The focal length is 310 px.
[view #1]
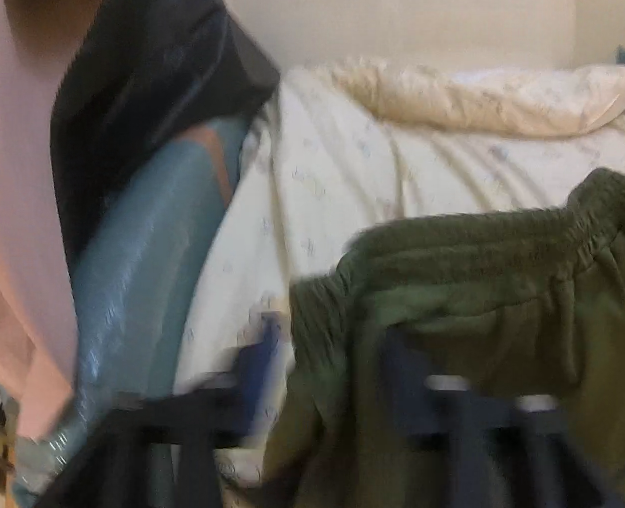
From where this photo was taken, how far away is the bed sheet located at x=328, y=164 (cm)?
Roughly 45.4 cm
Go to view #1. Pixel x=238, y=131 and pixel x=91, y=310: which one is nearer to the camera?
Pixel x=91, y=310
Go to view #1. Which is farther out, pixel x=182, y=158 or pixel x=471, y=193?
Pixel x=471, y=193
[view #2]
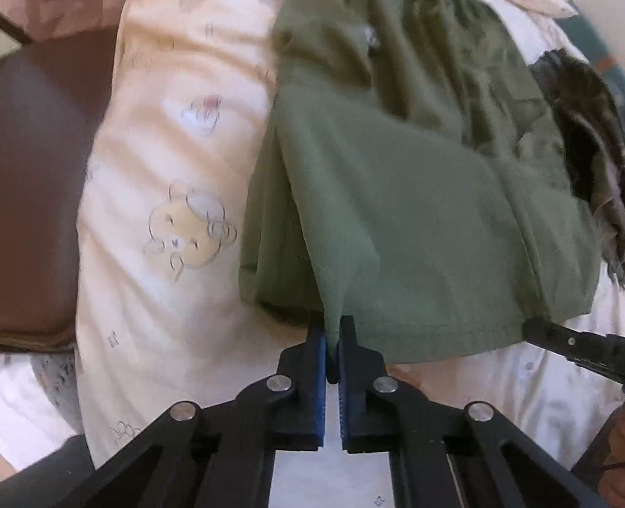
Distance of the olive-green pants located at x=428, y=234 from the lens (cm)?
Roughly 16.6 cm
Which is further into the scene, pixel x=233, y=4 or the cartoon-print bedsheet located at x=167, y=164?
Pixel x=233, y=4
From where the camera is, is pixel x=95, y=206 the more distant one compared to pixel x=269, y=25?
No
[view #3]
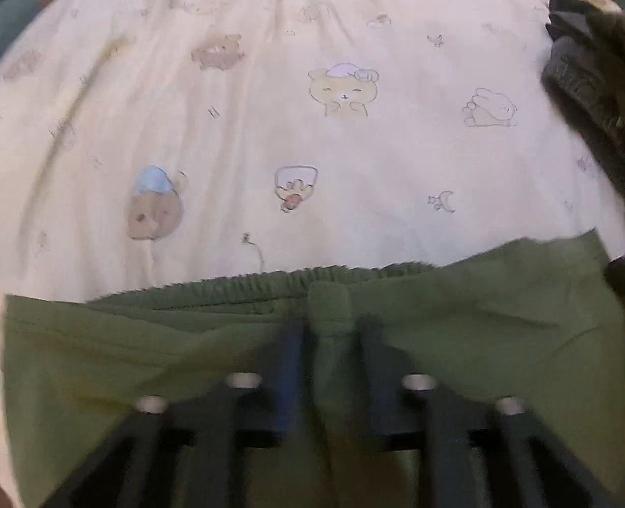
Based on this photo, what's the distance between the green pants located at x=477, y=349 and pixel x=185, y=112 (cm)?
Roughly 24.2 cm
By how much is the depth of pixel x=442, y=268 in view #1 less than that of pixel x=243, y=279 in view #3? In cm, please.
2.2 cm
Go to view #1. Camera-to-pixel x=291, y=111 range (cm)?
Roughly 50.5 cm
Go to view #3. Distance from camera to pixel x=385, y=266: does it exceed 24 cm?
No
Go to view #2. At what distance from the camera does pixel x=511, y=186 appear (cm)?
Roughly 22.1 cm
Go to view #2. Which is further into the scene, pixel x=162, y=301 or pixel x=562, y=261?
Pixel x=562, y=261
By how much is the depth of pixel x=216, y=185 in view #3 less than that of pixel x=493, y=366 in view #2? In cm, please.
4.8 cm
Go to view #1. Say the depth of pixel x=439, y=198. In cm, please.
Roughly 42.4 cm
